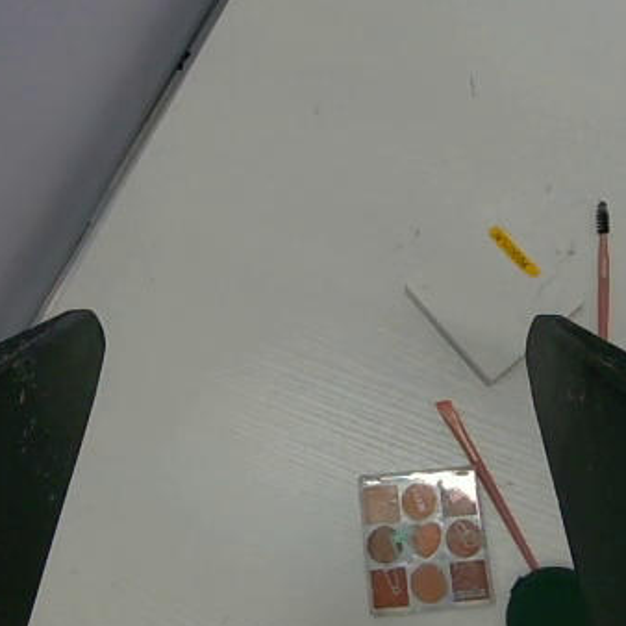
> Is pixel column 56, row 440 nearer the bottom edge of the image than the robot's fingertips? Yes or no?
Yes.
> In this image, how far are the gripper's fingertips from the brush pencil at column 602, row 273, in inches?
13.0 inches.
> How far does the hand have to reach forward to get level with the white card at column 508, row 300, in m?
0.163 metres.
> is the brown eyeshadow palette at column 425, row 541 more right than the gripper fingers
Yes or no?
Yes.
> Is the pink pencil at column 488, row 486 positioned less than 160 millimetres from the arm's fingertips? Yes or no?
No.
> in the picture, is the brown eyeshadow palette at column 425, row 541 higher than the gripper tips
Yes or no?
No.
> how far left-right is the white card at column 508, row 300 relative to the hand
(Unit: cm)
Right 10.3 centimetres.
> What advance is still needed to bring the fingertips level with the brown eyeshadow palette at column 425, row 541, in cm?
4.0 centimetres.
